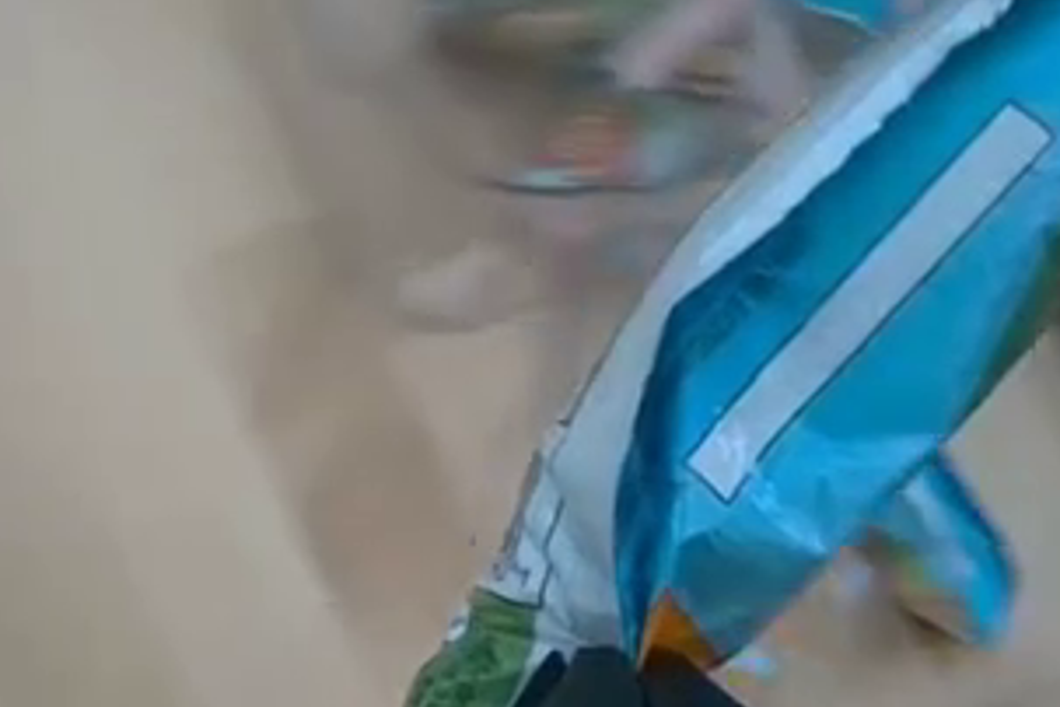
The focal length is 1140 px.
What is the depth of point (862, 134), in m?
0.107
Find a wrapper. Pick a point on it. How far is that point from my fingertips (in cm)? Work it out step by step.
Where the fingertips would meet: pixel (641, 697), depth ≈ 10.9 cm
Wrapper: pixel (876, 264), depth ≈ 10.6 cm
Forward = object depth - fingertip depth = 10.6 - 10.9 = -0.3 cm
Right of the fingertips ≈ 2.2 cm
Down from the fingertips ≈ -4.1 cm
Total distance = √(forward² + right² + down²) = √((-0.3)² + 2.2² + (-4.1)²) = 4.7 cm
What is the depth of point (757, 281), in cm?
10.6
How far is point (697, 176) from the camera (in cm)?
37.7
